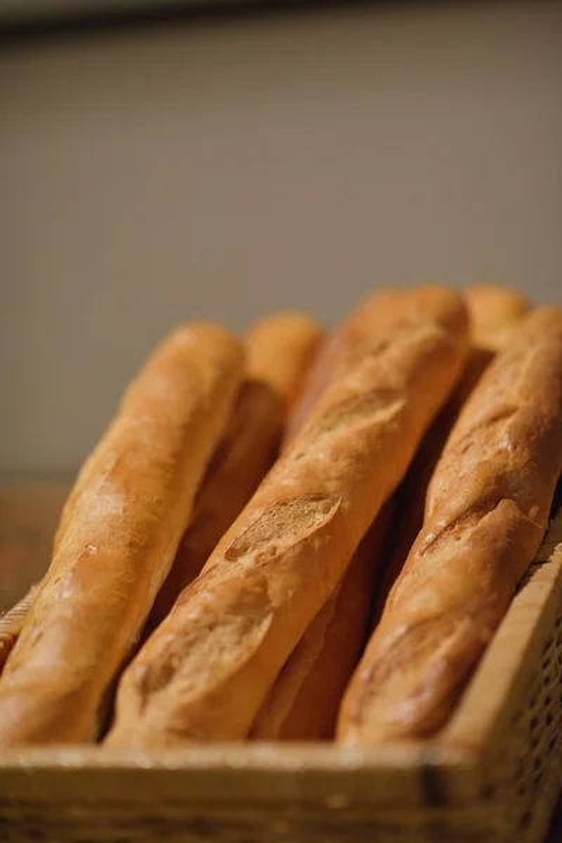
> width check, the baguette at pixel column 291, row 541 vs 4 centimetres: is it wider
yes
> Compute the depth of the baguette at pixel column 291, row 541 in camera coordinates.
approximately 96.5 centimetres
